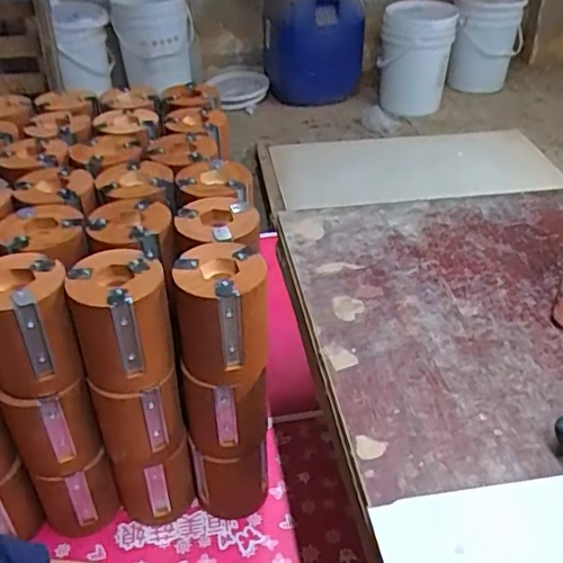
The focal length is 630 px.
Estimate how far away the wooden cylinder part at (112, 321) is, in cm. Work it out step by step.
Edge pixels: (107, 250), (139, 392)
Physical size ~ 12.8 cm
Size in pixels = sqrt((139 - 107)**2 + (392 - 250)**2) = 146 px
Distance = focal length * physical size / size in pixels = 630 * 12.8 / 146 = 55.2 cm
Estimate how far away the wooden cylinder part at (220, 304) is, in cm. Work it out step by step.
Edge pixels: (220, 242), (220, 384)
Physical size ~ 12.6 cm
Size in pixels = 384 - 242 = 142 px
Distance = focal length * physical size / size in pixels = 630 * 12.6 / 142 = 55.9 cm
